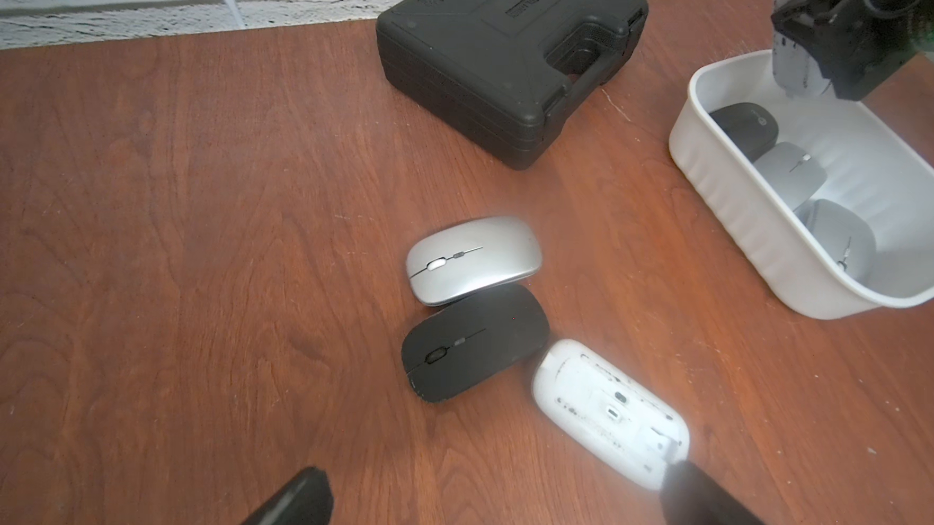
Does the silver mouse at x=482, y=254 sit on the left-hand side of the gripper in this picture?
Answer:
yes
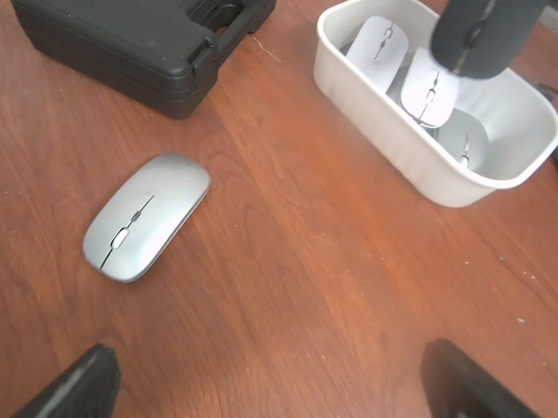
Does the black case at x=127, y=12 sit on the left-hand side of the gripper in this picture?
Answer:
yes
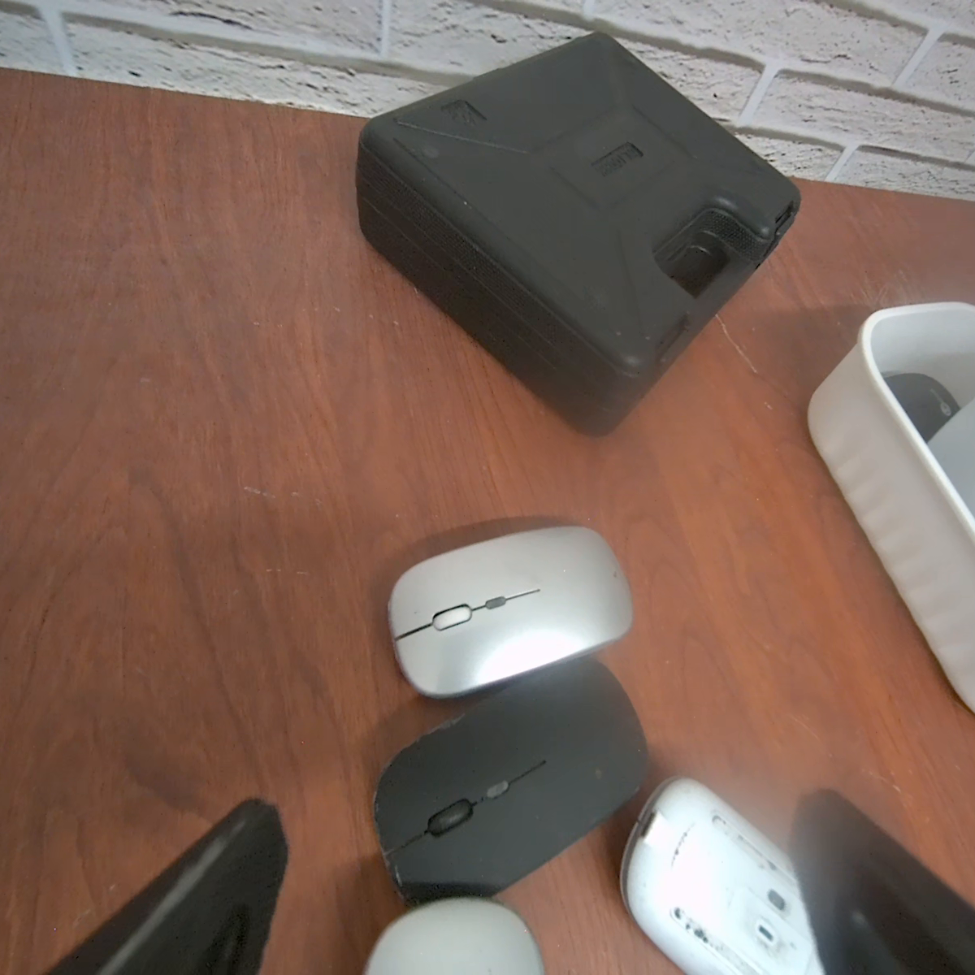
Does the mouse at x=510, y=604 sit on the left-hand side of the gripper in this picture?
Answer:
yes
